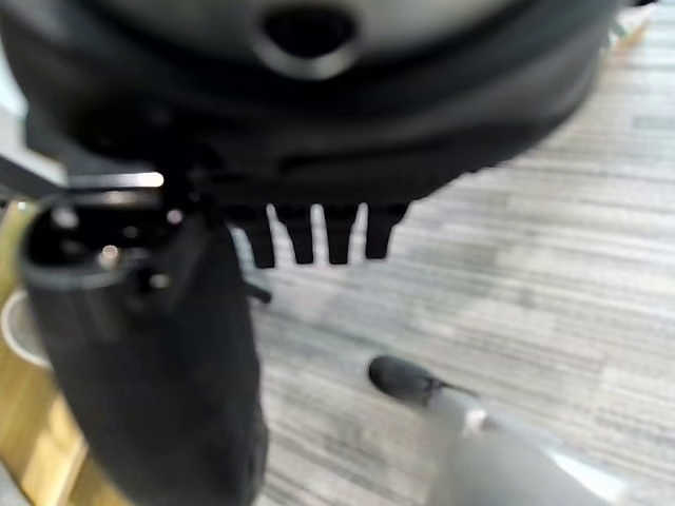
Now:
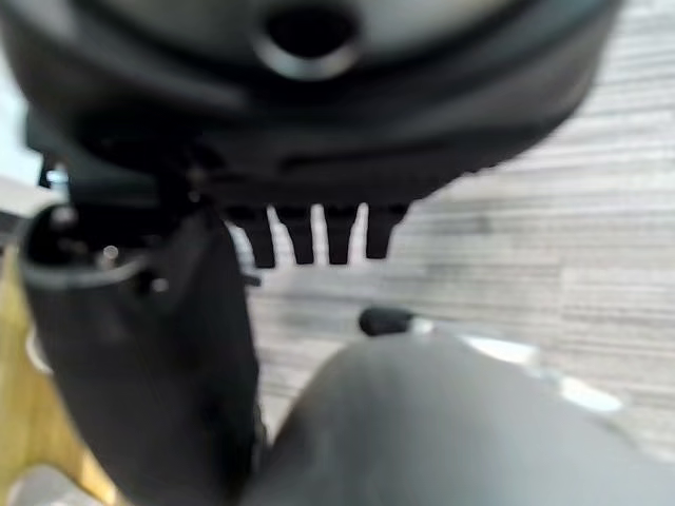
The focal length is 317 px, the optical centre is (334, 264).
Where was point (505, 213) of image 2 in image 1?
[552, 291]
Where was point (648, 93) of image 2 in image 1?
out of view
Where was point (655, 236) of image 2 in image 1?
out of view
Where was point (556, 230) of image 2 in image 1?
[604, 322]
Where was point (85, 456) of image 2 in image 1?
[35, 454]
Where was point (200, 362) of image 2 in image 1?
on the gripper
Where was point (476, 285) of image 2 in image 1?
[505, 360]
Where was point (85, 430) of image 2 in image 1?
on the gripper
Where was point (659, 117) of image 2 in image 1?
out of view
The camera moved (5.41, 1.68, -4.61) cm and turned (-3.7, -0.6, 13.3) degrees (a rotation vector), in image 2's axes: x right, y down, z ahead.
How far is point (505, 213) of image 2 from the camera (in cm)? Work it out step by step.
Match in image 1: (552, 291)
Lens distortion: small
With the camera's turn undone = (552, 291) rotated by (3.7, 0.6, -13.3) degrees = (555, 219)
Parallax in x = 555 - 505 = 50 px
Pixels from centre = 555 - 334 = 221 px
Depth = (focal length * move right - pixels from centre * move ahead) / parallax = (317 * 5.41 - 221 * (-4.61)) / 50 = (1714.97 - (-1018.81)) / 50 = 2733.78 / 50 = 54.7 cm
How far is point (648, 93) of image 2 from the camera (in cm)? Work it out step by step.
Match in image 1: out of view, so can't triangulate
Estimated depth: about 48.1 cm
